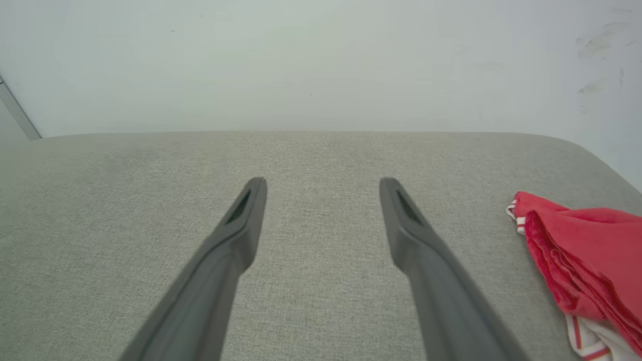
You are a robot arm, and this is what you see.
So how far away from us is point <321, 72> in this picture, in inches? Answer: about 23.5 in
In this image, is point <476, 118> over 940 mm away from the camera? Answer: no
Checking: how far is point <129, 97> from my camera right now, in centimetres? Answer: about 69.9 cm
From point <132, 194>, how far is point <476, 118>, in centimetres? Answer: about 65.4 cm
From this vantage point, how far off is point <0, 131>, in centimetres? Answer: about 72.4 cm
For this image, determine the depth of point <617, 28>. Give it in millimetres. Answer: about 483 mm
